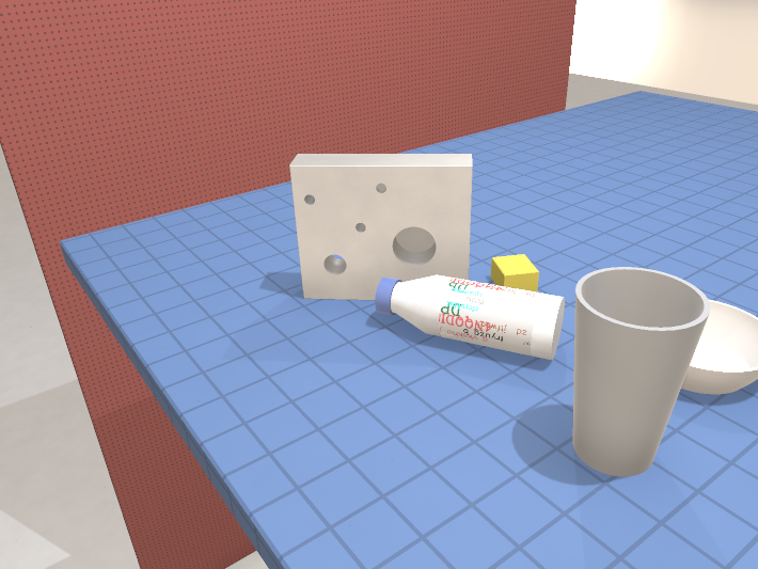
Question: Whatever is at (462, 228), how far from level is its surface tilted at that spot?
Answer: Roughly 90 deg.

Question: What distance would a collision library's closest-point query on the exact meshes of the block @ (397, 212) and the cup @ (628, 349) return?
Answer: Roughly 6 in.

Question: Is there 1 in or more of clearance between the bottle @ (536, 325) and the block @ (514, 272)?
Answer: Yes.

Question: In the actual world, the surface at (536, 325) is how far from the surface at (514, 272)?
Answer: Roughly 4 in.

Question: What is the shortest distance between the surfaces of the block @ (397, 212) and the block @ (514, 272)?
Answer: Roughly 1 in.

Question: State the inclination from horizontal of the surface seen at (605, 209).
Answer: Roughly 0 deg.

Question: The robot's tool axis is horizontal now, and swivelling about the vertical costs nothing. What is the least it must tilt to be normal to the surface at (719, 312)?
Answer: Roughly 18 deg.

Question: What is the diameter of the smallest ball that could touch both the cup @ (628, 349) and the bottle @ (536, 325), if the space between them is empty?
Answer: Roughly 2 in.

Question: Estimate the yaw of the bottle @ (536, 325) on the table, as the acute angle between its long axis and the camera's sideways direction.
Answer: Roughly 24 deg.

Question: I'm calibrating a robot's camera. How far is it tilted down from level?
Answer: Roughly 29 deg.

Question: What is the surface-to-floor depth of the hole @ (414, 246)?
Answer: Roughly 1 in.

